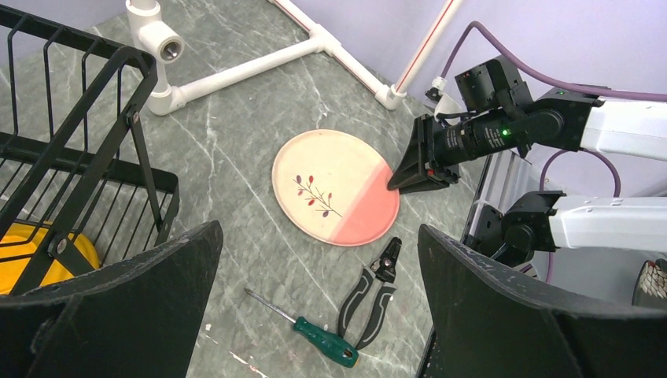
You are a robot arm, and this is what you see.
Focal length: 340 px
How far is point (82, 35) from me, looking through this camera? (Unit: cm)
The depth is 23.5 centimeters.
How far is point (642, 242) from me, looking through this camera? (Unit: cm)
The depth is 38.0 centimeters.
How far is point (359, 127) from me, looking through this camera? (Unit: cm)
The depth is 63.3 centimeters.
